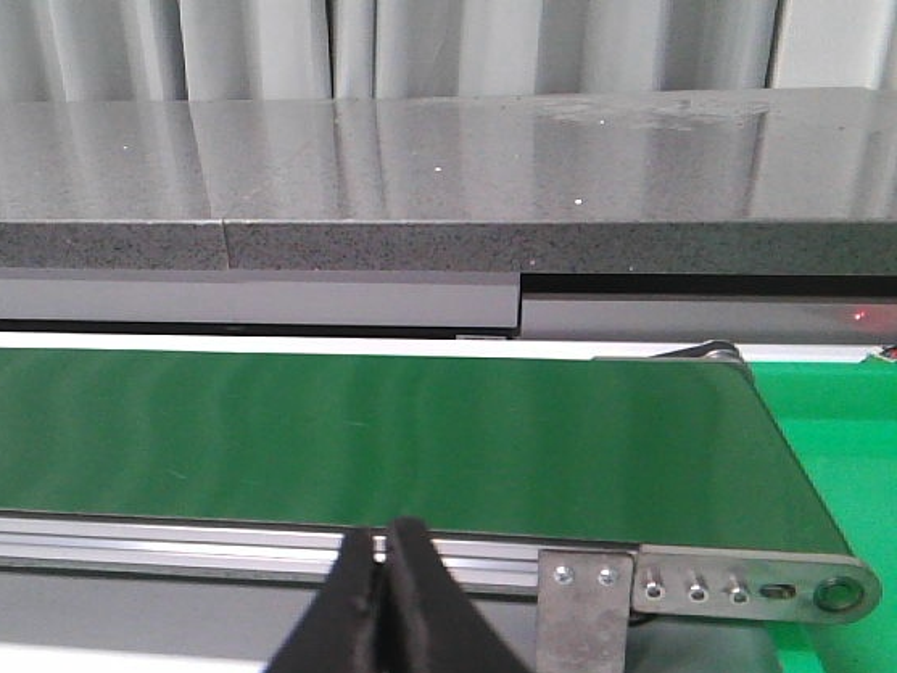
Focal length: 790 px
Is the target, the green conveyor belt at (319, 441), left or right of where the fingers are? The answer is left.
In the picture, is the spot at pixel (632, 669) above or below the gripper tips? The spot at pixel (632, 669) appears below the gripper tips in the picture.
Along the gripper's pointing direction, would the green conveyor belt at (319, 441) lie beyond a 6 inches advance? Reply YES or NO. YES
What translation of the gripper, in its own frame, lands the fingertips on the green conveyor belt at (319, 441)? It's 1.1 inches left, 3.4 inches down and 9.0 inches forward.
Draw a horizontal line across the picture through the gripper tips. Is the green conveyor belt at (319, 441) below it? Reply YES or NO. NO.
